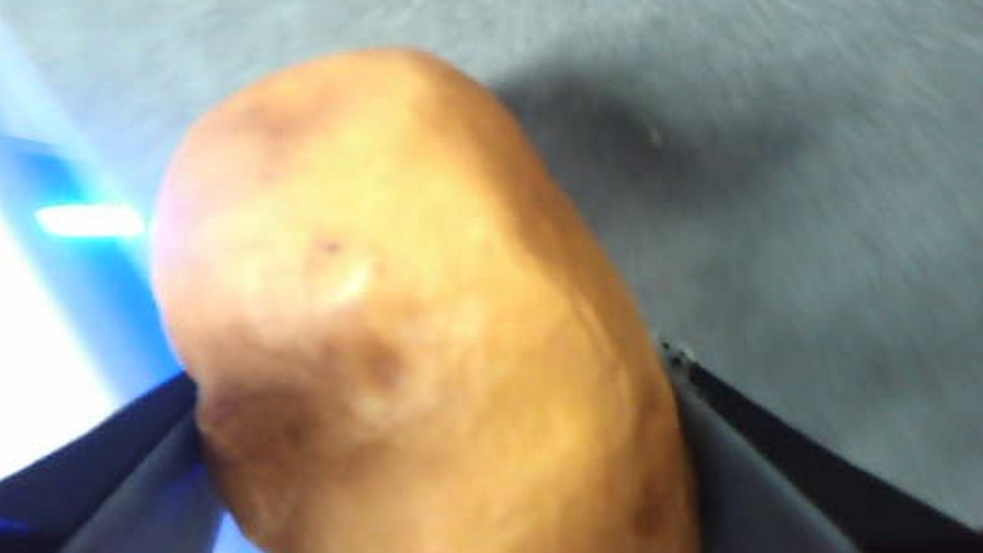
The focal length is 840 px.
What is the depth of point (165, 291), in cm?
9.5
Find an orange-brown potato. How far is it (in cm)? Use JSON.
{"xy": [437, 403], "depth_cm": 8.2}
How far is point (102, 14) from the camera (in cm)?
18.0
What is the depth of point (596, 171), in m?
0.169
